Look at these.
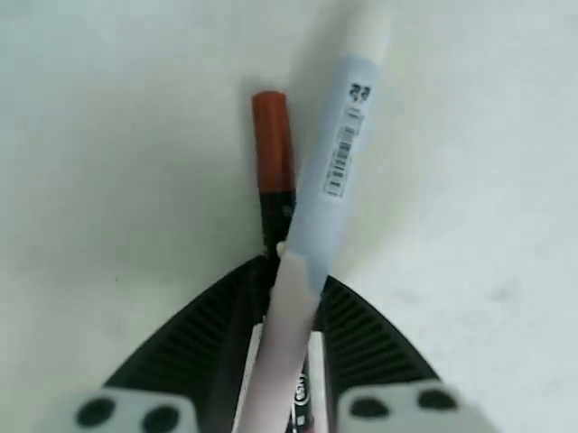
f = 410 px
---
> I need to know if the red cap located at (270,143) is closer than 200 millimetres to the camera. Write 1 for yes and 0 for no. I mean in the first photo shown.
1
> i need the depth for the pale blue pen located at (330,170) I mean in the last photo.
Roughly 106 millimetres.
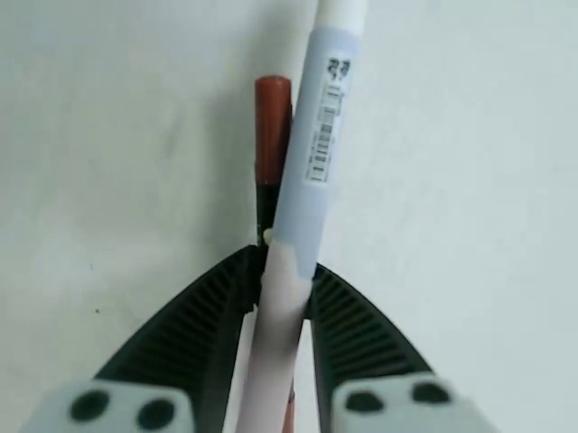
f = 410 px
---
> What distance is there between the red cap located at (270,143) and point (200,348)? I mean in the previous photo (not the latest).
Roughly 57 millimetres.
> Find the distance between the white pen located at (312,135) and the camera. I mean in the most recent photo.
Roughly 103 millimetres.
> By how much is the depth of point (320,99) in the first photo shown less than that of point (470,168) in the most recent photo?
32 millimetres.
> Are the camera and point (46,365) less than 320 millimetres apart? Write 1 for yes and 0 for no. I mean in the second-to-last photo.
1
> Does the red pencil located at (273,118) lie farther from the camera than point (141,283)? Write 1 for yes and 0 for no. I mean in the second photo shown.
0
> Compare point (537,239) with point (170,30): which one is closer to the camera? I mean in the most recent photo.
Point (170,30).
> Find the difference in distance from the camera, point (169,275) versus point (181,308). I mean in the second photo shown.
Roughly 40 millimetres.
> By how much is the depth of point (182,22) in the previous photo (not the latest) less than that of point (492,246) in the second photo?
50 millimetres.
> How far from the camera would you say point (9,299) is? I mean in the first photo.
Roughly 119 millimetres.
